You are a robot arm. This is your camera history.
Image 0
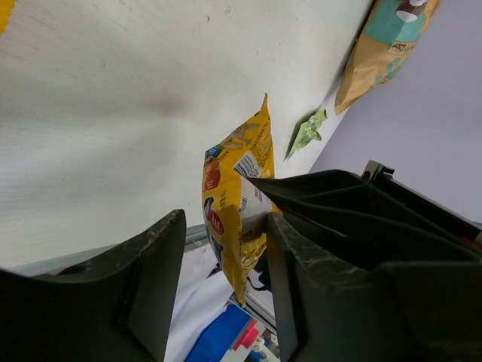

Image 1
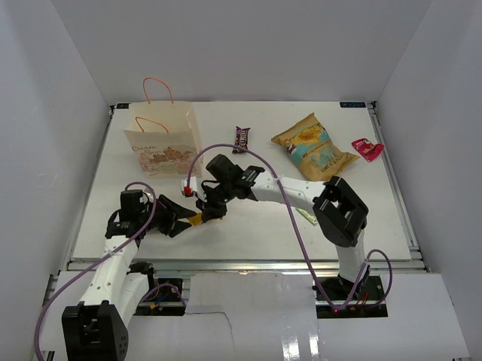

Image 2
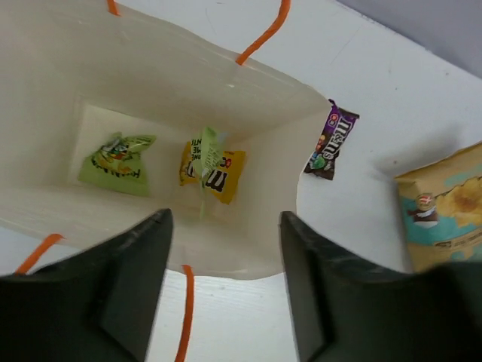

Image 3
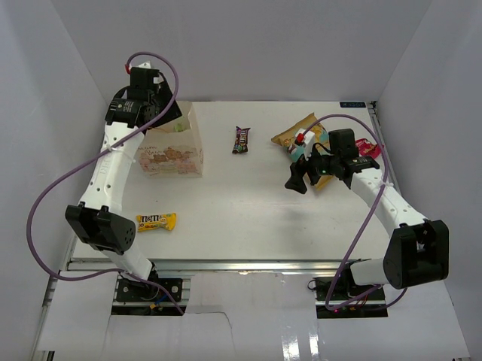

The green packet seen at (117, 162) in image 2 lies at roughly 397 mm from the camera.
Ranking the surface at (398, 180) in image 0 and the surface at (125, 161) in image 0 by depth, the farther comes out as the surface at (398, 180) in image 0.
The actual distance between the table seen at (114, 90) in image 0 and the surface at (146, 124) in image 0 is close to 38 mm.
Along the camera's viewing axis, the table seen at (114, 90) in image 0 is 164 mm out.
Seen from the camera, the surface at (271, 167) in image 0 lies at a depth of 202 mm.
